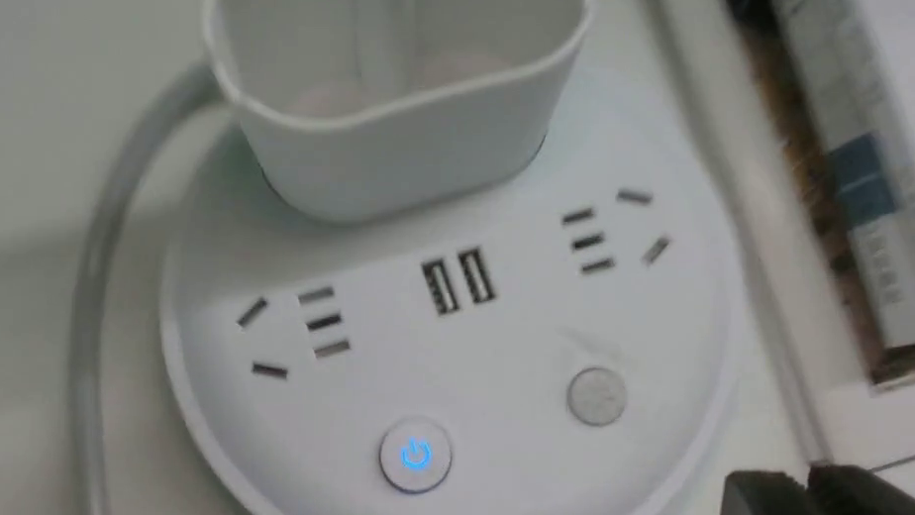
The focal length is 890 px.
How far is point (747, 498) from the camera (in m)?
0.108
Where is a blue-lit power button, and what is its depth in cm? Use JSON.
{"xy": [416, 455], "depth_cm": 19.9}
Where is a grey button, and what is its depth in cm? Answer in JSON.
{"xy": [595, 394], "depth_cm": 20.6}
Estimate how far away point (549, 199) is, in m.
0.216
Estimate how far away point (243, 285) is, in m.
0.206
